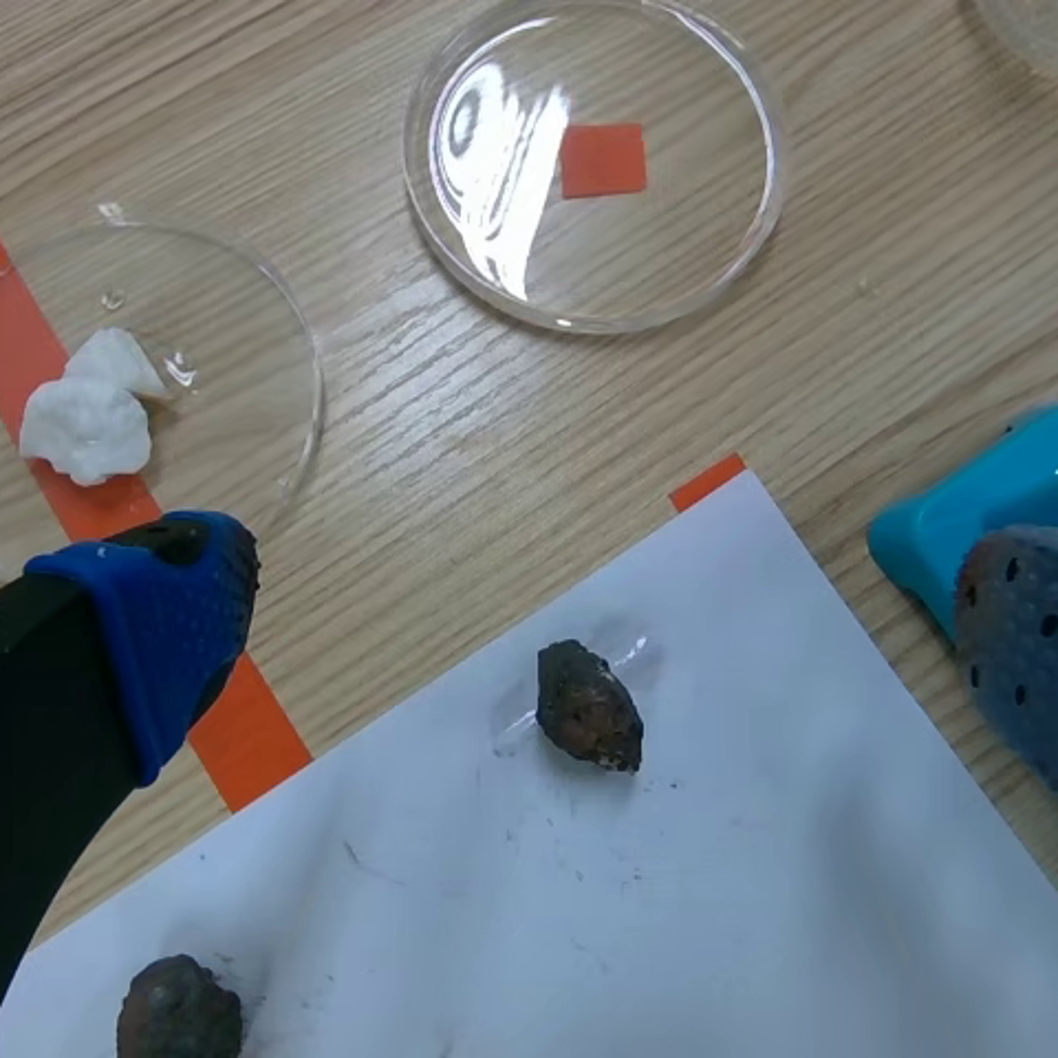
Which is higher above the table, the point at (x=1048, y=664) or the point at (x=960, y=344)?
The point at (x=1048, y=664)
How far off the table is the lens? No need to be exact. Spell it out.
One hundred ninety millimetres
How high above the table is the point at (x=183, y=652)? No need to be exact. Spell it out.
Ninety millimetres
